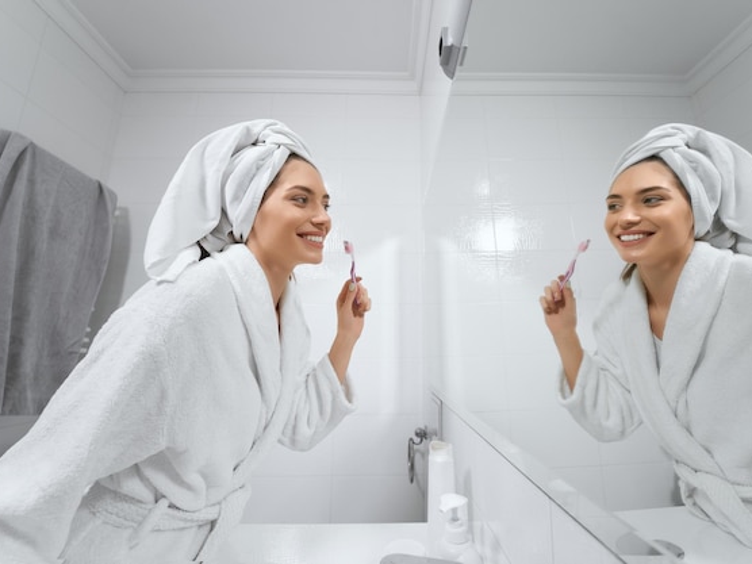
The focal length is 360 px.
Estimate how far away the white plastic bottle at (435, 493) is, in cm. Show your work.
Endpoints: (440, 440), (438, 554)
Actual size ≈ 26.5 cm
Size in pixels = √((440 − 438)² + (554 − 440)²) = 114 px
Depth = focal length × actual size / size in pixels = 360 × 26.5 / 114 = 83.7 cm
